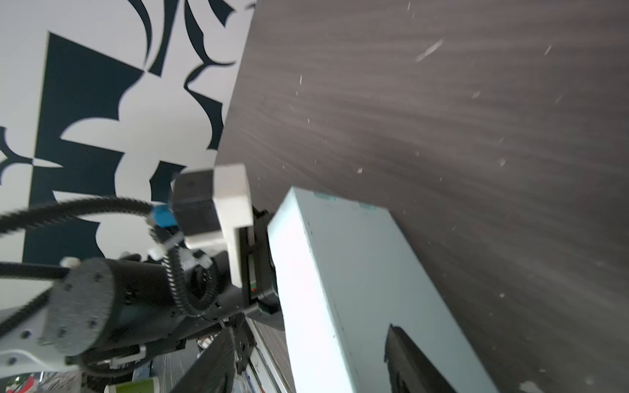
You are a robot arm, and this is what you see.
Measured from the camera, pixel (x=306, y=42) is 14.1 in away.
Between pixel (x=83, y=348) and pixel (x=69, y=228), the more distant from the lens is pixel (x=69, y=228).
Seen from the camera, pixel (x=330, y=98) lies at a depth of 12.1 in.
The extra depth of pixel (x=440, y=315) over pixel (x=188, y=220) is 1.0 in.
